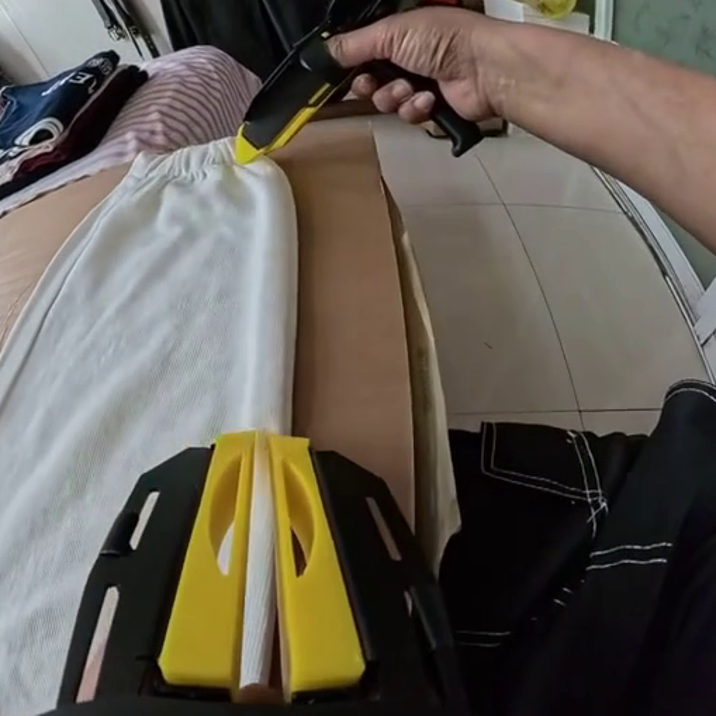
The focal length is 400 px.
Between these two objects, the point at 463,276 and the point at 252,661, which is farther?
the point at 463,276

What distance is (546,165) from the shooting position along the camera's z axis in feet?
5.01

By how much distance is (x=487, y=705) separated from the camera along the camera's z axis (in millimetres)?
157

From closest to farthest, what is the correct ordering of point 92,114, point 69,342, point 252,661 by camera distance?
point 252,661 < point 69,342 < point 92,114

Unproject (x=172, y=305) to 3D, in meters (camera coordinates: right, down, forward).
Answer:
(-0.135, -0.043, 0.274)

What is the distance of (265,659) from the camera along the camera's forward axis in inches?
5.75

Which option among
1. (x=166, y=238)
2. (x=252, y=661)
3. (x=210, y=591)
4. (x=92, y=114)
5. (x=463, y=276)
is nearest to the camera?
(x=210, y=591)

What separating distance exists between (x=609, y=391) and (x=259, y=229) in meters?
1.03

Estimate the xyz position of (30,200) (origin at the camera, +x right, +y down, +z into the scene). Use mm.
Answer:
(-475, -275, 453)

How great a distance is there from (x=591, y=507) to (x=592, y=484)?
0.02m

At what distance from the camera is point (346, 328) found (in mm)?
257

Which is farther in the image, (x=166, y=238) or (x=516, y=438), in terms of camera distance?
(x=166, y=238)

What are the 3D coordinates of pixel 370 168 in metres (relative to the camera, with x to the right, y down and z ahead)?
(0.019, -0.178, 0.363)

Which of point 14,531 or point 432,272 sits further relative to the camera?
point 432,272

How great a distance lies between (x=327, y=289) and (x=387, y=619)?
0.768ft

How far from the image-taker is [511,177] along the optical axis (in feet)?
4.81

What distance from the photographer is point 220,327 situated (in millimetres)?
260

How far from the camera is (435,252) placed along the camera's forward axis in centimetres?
126.4

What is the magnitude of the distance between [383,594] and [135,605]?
0.05 m

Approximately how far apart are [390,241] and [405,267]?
0.02 m

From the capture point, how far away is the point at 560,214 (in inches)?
53.28

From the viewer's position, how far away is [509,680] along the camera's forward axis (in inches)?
6.41

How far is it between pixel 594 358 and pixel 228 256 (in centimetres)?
106.0
